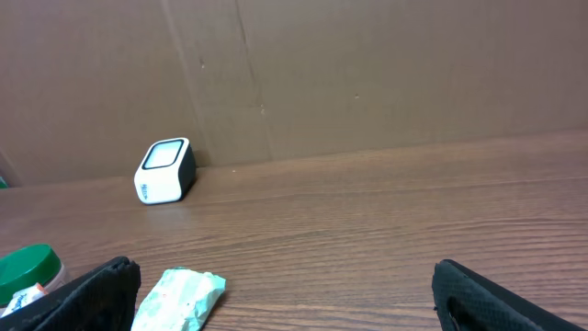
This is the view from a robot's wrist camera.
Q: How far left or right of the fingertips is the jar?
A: That's 27.1 cm left.
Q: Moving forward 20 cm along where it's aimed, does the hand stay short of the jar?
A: nope
